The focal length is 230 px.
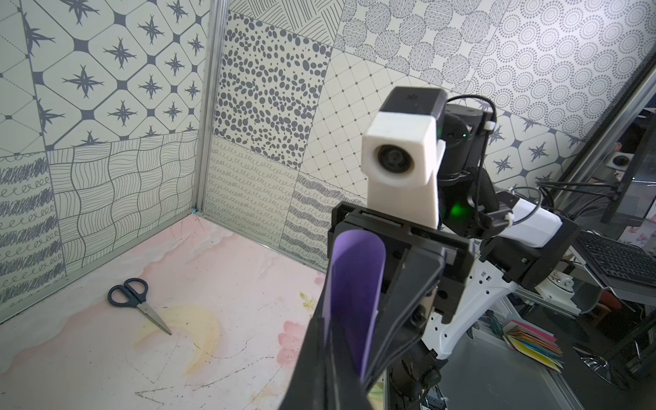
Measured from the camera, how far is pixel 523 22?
0.519m

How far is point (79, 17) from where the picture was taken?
0.390 meters

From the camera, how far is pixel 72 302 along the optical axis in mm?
463

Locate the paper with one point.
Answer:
(354, 295)

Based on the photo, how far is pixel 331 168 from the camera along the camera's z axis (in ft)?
2.392

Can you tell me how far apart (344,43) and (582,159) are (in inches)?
25.76

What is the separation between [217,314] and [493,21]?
35.68 inches

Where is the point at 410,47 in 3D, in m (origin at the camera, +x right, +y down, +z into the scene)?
(0.221, -0.361, 0.581)

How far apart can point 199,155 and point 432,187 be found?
0.844m

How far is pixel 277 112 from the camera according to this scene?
0.714 meters

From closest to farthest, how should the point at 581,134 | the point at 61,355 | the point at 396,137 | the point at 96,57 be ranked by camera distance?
the point at 396,137
the point at 61,355
the point at 96,57
the point at 581,134

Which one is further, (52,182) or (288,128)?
(288,128)

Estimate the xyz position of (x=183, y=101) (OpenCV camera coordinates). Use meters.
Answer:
(-0.407, -0.266, 0.666)

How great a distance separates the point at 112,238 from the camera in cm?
59.4

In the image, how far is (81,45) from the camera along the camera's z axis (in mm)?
406

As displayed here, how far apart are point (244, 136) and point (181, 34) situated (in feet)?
0.936

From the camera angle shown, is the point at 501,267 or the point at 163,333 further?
the point at 163,333

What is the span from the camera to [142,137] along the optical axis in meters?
0.580
